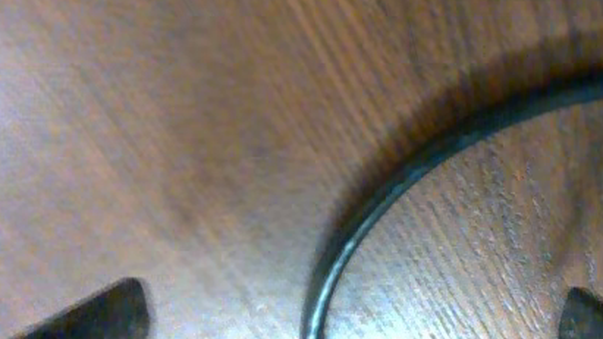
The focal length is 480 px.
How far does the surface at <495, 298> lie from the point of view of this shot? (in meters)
0.106 meters or so.
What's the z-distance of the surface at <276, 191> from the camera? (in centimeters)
Close to 10.4 centimeters.
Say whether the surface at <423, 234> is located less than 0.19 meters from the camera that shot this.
Yep.
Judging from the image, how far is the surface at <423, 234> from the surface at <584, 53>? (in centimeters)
Straight line: 4.9 centimeters.
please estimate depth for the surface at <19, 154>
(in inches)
Its depth is about 4.3 inches.
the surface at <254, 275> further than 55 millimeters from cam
Yep.
